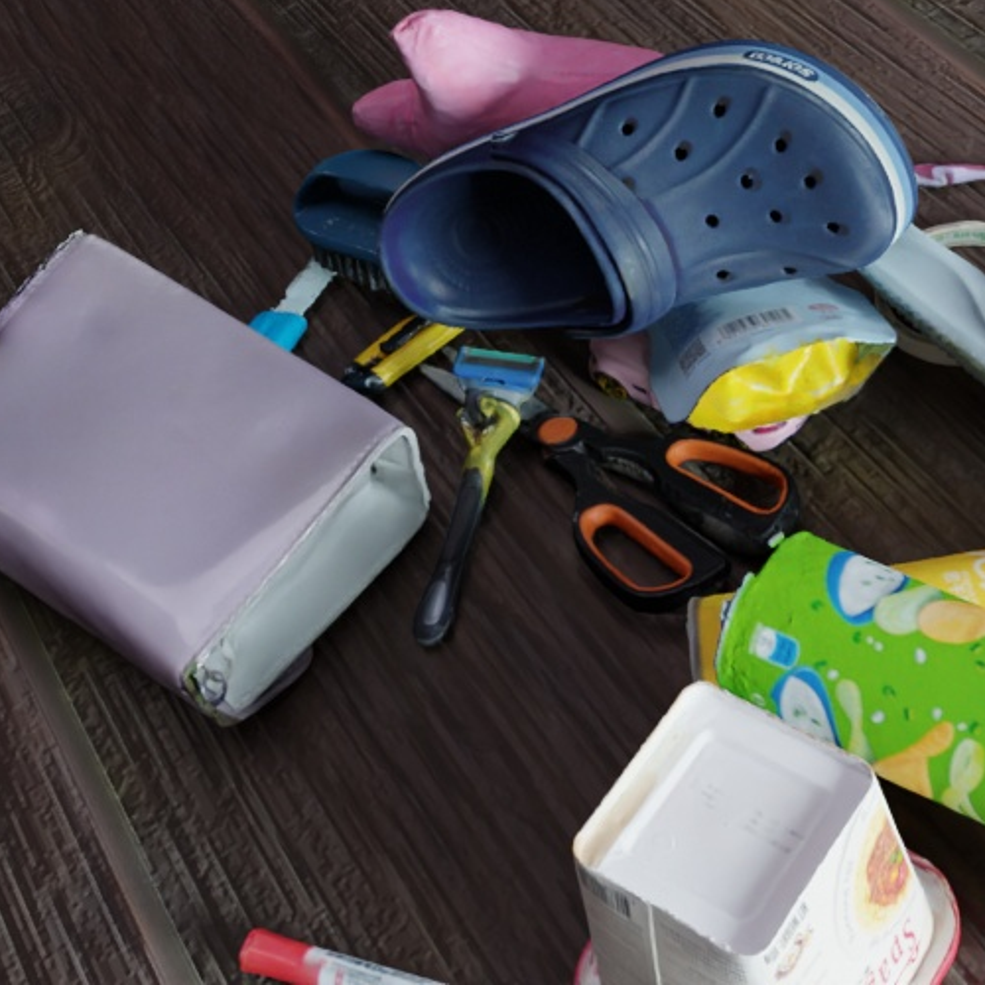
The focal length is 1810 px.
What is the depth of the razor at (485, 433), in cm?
81.8
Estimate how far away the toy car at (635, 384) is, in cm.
85.3
